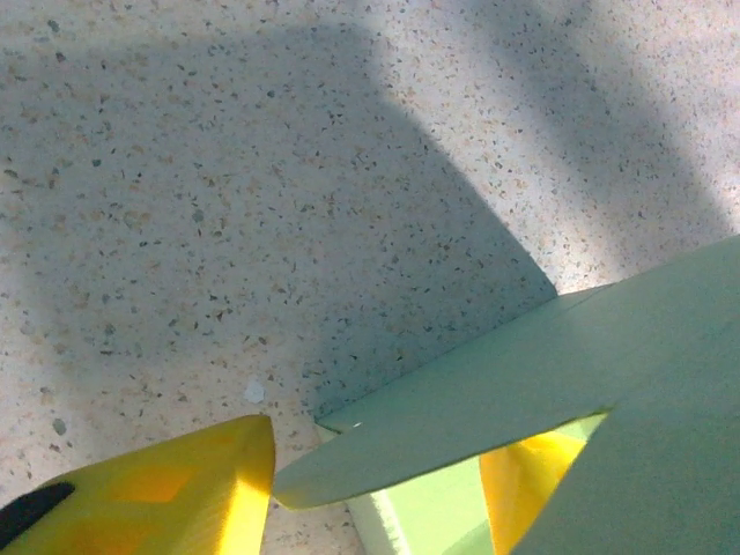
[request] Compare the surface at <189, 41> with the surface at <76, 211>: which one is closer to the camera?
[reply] the surface at <76, 211>
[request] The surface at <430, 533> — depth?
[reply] roughly 194 mm
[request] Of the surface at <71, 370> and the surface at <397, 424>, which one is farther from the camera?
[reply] the surface at <71, 370>
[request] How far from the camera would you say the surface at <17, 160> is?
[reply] roughly 152 mm
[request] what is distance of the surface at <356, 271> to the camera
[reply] roughly 198 mm
